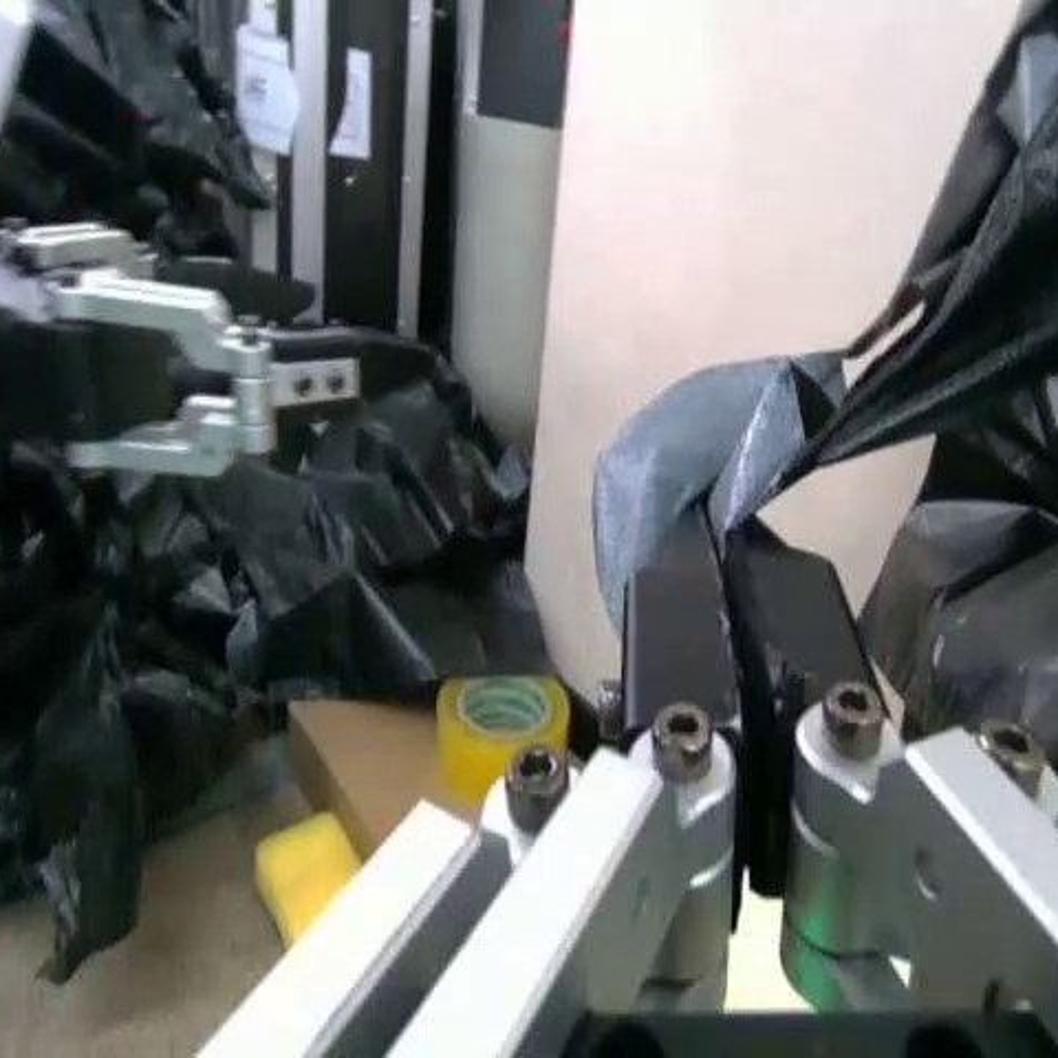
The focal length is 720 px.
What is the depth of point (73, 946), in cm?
44.7
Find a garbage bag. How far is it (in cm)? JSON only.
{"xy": [397, 486], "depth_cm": 84.3}
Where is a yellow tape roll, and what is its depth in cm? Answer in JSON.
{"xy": [466, 706], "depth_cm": 67.2}
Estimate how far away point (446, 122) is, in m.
1.115
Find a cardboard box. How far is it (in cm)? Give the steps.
Pixel: (364, 759)
Edge pixels: (300, 786), (436, 757)
Apparent size = √((436 - 300)² + (786 - 757)²) = 139 px
True size ≈ 12.8 cm
Depth = focal length · true size / apparent size = 720 · 12.8 / 139 = 66.3 cm
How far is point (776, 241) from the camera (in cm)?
57.1
